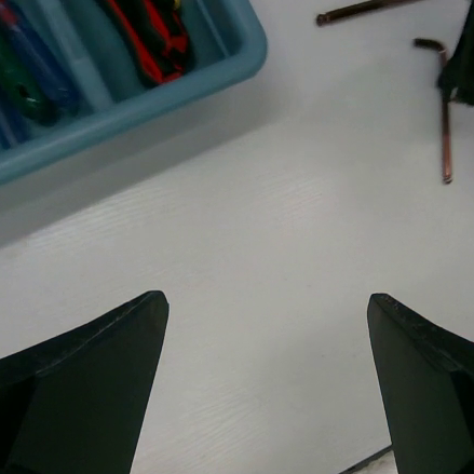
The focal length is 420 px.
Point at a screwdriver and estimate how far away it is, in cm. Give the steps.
Position in the image: (31, 49)
Edge pixels: (18, 55), (41, 39)
Span in the image = sqrt((41 - 18)^2 + (55 - 39)^2) = 28 px
Real span: about 2.3 cm
Depth = focal length * real span / span in the image = 420 * 2.3 / 28 = 34.5 cm
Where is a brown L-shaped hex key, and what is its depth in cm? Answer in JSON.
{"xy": [434, 45], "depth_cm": 46.3}
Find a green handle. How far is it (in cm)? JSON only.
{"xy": [12, 76], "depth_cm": 33.9}
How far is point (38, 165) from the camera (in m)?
0.30
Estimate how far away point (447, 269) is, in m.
0.47
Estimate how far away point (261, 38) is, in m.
0.33
